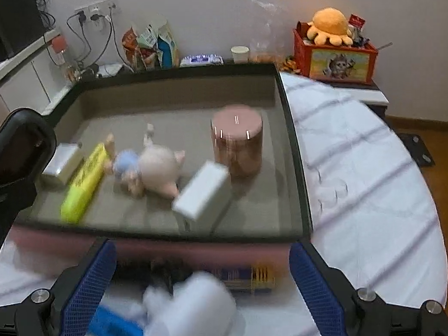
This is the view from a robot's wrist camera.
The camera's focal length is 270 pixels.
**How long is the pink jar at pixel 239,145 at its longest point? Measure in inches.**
About 2.7 in, I think.

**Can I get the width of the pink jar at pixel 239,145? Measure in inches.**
Roughly 1.7 in.

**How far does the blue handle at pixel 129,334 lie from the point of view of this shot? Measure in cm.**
15.4 cm.

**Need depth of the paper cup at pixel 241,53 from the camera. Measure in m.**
It's about 1.031 m away.

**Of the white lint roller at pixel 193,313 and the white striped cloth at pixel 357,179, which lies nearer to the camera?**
The closer one is the white lint roller.

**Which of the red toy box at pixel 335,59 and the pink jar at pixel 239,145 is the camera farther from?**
The red toy box is further.

